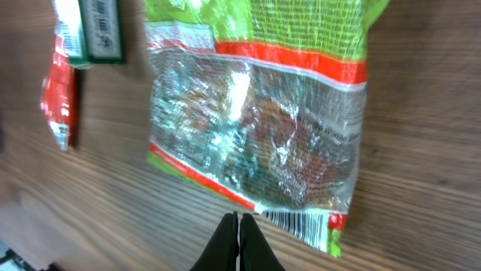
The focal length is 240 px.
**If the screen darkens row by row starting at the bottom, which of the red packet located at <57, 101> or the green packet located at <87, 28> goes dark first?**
the red packet

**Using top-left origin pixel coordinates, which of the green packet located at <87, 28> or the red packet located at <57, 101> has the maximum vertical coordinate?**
the red packet

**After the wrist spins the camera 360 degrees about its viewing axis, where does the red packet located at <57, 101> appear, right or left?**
left

